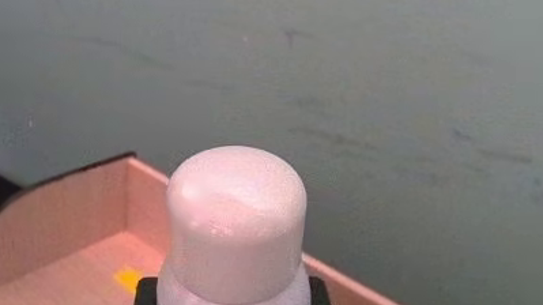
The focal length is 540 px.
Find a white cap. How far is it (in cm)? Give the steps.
Location: (234, 196)
Edge pixels: (236, 146), (236, 304)
Size in pixels = 304 - 146 = 158 px
True size ≈ 3.7 cm
Depth = focal length · true size / size in pixels = 540 · 3.7 / 158 = 12.6 cm
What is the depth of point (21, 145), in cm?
56.0
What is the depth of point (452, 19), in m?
0.274
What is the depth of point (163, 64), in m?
0.404
